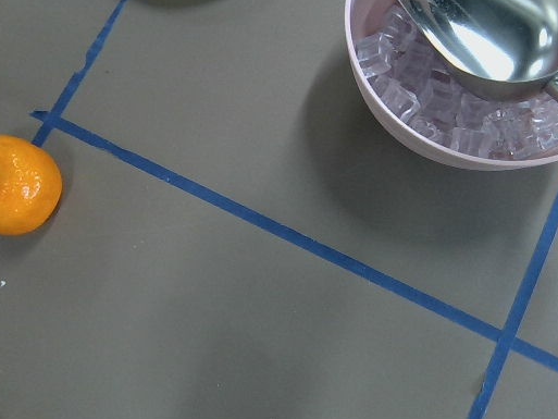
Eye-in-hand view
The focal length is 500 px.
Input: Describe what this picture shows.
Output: A grey surface marked with strips of blue tape holds a round orange fruit at the left and a pale pink bowl of clear, ice-like cubes with a shiny metal utensil at the upper right.
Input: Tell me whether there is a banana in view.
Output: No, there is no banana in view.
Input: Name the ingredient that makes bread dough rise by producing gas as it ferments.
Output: Yeast.
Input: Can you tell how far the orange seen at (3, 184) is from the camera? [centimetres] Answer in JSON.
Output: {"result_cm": 35.7}
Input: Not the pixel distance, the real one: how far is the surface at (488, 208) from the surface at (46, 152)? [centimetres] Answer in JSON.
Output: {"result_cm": 34.8}
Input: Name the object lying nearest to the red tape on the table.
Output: The tape is blue, not red.
